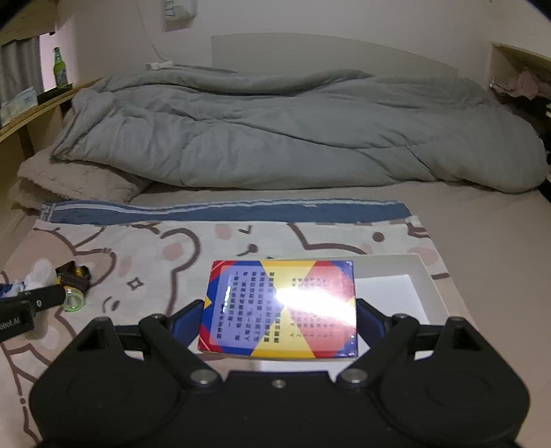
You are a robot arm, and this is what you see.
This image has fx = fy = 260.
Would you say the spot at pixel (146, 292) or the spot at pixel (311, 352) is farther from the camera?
spot at pixel (146, 292)
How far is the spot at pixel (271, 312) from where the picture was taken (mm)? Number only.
124
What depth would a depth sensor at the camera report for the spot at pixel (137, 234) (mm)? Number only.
474
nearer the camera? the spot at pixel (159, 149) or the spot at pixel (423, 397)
spot at pixel (423, 397)
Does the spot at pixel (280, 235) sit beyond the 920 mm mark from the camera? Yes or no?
no
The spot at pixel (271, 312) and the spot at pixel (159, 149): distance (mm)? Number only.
604
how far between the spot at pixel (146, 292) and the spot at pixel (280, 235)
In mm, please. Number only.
264
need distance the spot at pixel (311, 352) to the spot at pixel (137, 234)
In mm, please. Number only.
482
